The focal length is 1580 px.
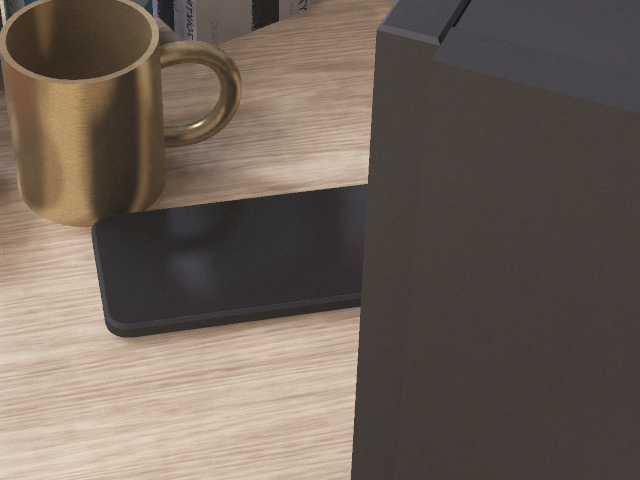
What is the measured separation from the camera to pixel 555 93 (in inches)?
12.24

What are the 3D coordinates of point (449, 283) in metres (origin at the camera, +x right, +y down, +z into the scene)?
(0.029, 0.010, 0.355)

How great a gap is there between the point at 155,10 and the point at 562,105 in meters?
0.551

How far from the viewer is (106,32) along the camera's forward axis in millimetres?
722

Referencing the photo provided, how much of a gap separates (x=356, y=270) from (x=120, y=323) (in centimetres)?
10.5

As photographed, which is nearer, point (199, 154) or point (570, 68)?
point (570, 68)

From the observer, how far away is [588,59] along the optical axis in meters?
0.320

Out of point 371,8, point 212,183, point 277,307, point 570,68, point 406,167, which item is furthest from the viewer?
point 371,8

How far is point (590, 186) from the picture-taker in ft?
1.056

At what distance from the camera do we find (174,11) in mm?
819

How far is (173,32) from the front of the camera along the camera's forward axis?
0.829 metres

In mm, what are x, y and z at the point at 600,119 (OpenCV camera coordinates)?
(55, -24, 311)

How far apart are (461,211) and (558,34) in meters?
0.043

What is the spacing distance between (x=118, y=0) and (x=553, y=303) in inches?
16.01

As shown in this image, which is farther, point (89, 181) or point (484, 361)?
point (89, 181)

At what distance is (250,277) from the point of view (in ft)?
2.236

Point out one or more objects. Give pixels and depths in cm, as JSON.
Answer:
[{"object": "mug", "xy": [103, 120], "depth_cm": 67.7}]

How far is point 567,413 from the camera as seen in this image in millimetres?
366
